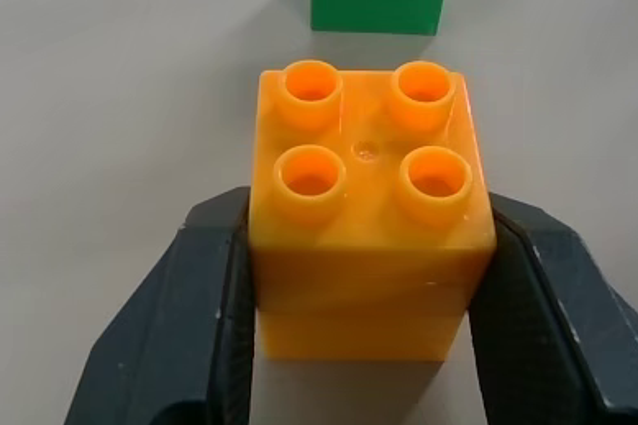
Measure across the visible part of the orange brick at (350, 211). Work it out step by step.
True size ~ 3.1 cm
Opposite edges: (250, 211), (491, 211)
Apparent size = 491 - 250 = 241 px
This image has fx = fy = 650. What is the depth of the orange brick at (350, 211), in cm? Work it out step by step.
Distance = focal length * true size / apparent size = 650 * 3.1 / 241 = 8.4 cm
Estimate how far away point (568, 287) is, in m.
0.069
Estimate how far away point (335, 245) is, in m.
0.080
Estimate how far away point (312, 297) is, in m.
0.090
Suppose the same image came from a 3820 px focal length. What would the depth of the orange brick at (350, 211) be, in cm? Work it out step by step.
Distance = focal length * true size / apparent size = 3820 * 3.1 / 241 = 49.1 cm
